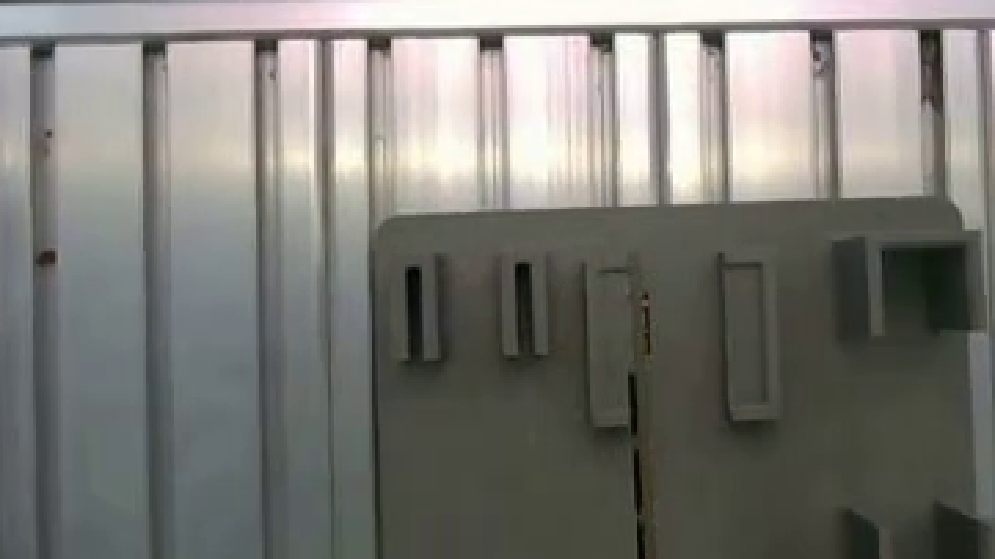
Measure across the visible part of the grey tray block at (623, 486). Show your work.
Physical size: about 20.7 cm
Edge pixels: (381, 495), (971, 474)
Size in pixels = sqrt((971 - 381)^2 + (495 - 474)^2) = 590 px
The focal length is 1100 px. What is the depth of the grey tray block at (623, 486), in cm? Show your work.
Distance = focal length * physical size / size in pixels = 1100 * 20.7 / 590 = 38.6 cm
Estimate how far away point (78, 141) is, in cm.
38.6
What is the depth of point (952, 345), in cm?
38.6
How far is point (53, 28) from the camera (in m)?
0.385
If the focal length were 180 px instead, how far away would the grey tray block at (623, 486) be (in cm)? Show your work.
Distance = focal length * physical size / size in pixels = 180 * 20.7 / 590 = 6.3 cm
